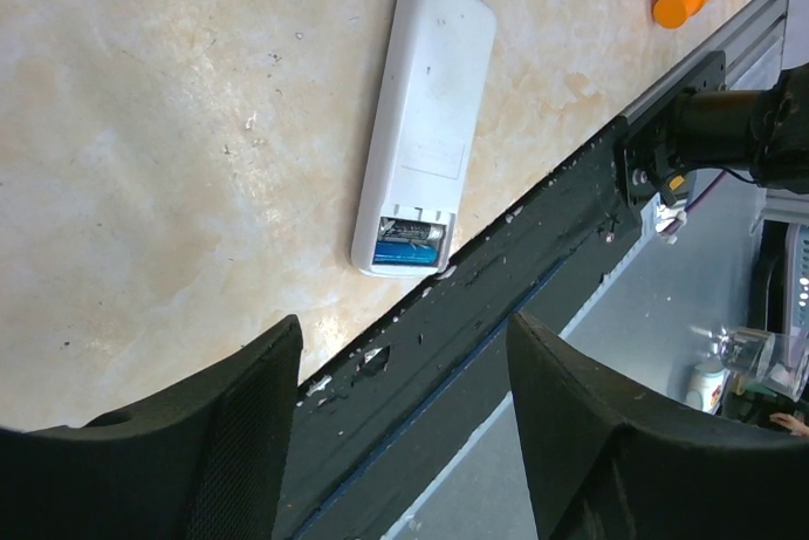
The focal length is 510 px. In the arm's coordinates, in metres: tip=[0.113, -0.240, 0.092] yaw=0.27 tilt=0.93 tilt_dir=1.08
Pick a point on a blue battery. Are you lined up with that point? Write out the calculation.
Blue battery: at (393, 253)
Spot straight below the gripper: (271, 268)
Gap right in the picture ~ 0.054 m
Gap up in the picture ~ 0.001 m
Picture right, in the arm's axes = (cos(yaw), sin(yaw)) = (cos(0.27), sin(0.27)) = (0.964, 0.267)
Picture up, in the arm's axes = (-sin(yaw), cos(yaw)) = (-0.267, 0.964)
Move = gap right * picture right + gap up * picture up = 0.054 * (0.964, 0.267) + 0.001 * (-0.267, 0.964) = (0.052, 0.015) m
Goal = tip + move = (0.113, -0.240) + (0.052, 0.015) = (0.165, -0.225) m
Length of the move = sqrt(0.052**2 + 0.015**2) = 0.054 m
Lined up (within 0.02 m)? 0.054 >= 0.02, so no
